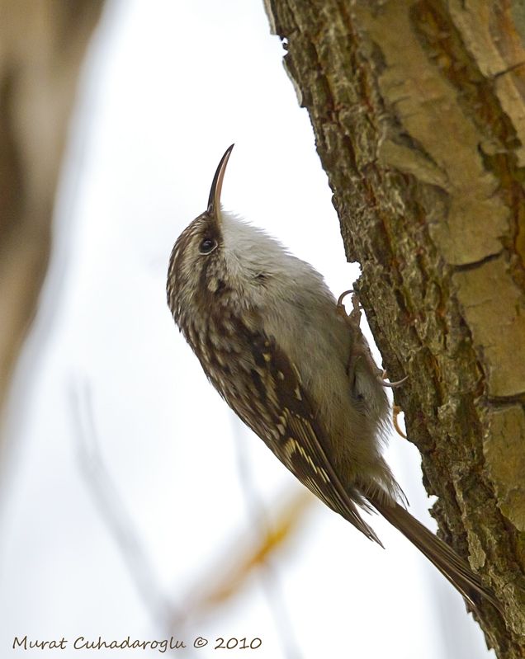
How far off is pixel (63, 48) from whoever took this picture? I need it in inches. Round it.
Around 9 inches
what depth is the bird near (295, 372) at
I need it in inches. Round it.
Around 11 inches
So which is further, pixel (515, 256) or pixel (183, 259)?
Pixel (183, 259)
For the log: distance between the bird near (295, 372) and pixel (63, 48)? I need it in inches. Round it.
Around 3 inches
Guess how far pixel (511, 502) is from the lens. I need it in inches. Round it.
Around 8 inches
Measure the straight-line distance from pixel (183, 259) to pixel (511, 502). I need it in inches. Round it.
Around 5 inches
